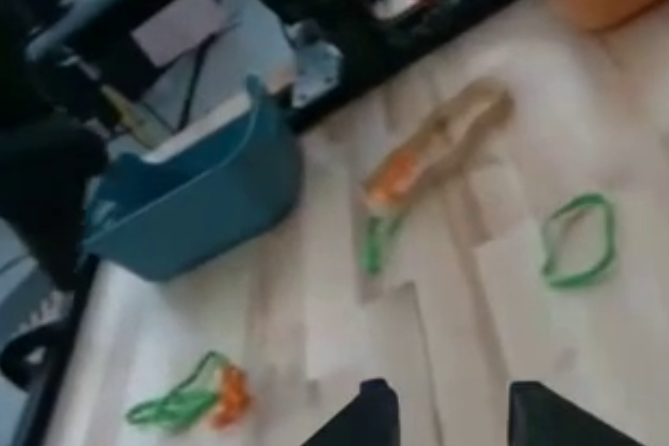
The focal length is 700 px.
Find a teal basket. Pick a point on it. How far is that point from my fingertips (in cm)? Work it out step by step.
Where the fingertips would meet: at (456, 410), depth ≈ 11.0 cm
Teal basket: at (180, 206), depth ≈ 57.4 cm
Ahead = object depth − fingertip depth = 57.4 − 11.0 = 46.4 cm
Right of the fingertips ≈ -18.3 cm
Down from the fingertips ≈ -8.6 cm
Total distance = √(ahead² + right² + down²) = √(46.4² + (-18.3)² + (-8.6)²) = 50.6 cm
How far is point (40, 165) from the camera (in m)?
0.317
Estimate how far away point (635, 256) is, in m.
0.380
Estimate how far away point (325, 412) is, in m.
0.434
